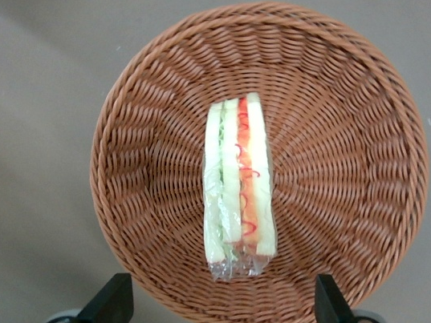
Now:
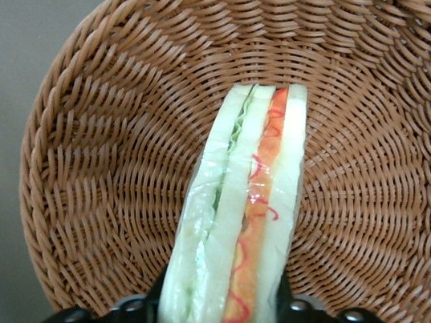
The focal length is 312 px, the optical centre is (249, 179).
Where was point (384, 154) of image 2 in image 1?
[324, 121]
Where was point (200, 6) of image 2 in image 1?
[175, 63]
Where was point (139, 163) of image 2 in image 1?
[163, 175]
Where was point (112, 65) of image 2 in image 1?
[131, 115]
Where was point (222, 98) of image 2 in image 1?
[206, 115]
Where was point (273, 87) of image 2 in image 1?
[236, 99]
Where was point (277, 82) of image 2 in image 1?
[238, 94]
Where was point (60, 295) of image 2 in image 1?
[139, 272]
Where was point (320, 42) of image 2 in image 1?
[259, 60]
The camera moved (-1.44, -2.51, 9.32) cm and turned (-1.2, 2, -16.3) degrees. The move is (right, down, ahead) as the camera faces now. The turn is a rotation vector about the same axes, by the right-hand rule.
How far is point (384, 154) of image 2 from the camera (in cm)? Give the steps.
Match in image 1: (324, 121)
Lens distortion: small
Without the rotation = (324, 121) rotated by (1.2, -2, 16.3) degrees = (327, 137)
Disparity in x = 327 - 384 = -57 px
Pixels from centre = 327 - 249 = 78 px
Depth = (focal length * move right - pixels from centre * move ahead) / disparity = (312 * (-1.44) - 78 * 9.32) / (-57) = (-449.28 - 726.96) / (-57) = -1176.24 / (-57) = 20.6 cm
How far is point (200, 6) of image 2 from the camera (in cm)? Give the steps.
Match in image 1: (175, 63)
Lens distortion: small
Without the rotation = (175, 63) rotated by (1.2, -2, 16.3) degrees = (200, 37)
Disparity in y = 37 - 6 = 31 px
Pixels from centre = 37 - 179 = -142 px
Depth = (focal length * move down - pixels from centre * move ahead) / disparity = (312 * (-2.51) - (-142) * 9.32) / 31 = (-783.12 - (-1323.44)) / 31 = 540.32 / 31 = 17.4 cm
